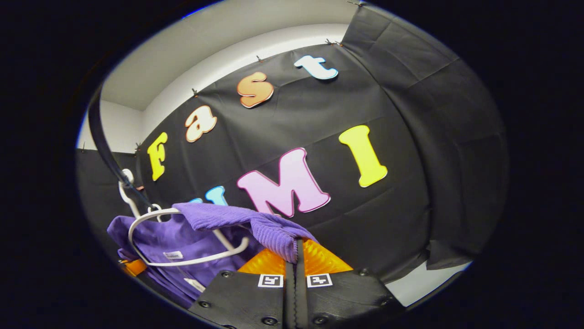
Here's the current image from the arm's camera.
is pixel (242,141) closer than 11 in to the camera
no
Pixel (379,209) and pixel (287,159): distance?
19.3 in
what is distance of pixel (256,134) to the camera
25.5 in
What's the camera's distance to pixel (379,209)?
22.0 in
Which object has the greater depth, pixel (307,63) or pixel (367,156)?
pixel (307,63)
